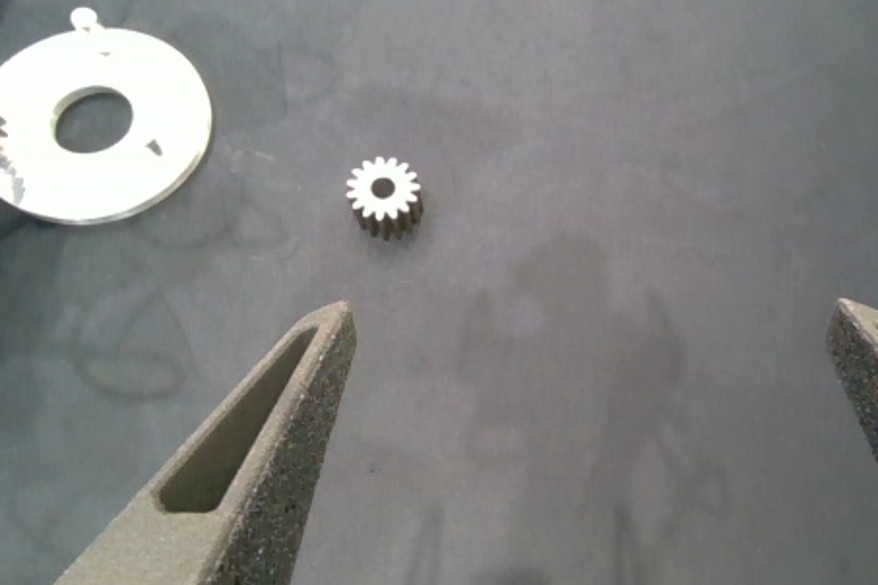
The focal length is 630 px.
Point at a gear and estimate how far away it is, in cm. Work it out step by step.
Pixel: (384, 190)
Opposite edges: (384, 159), (384, 237)
Size in the image = 237 - 159 = 78 px
True size ≈ 4.6 cm
Depth = focal length × true size / size in the image = 630 × 4.6 / 78 = 37.2 cm
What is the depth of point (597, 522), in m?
0.349
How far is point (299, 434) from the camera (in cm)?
9.6
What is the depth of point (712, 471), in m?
0.361
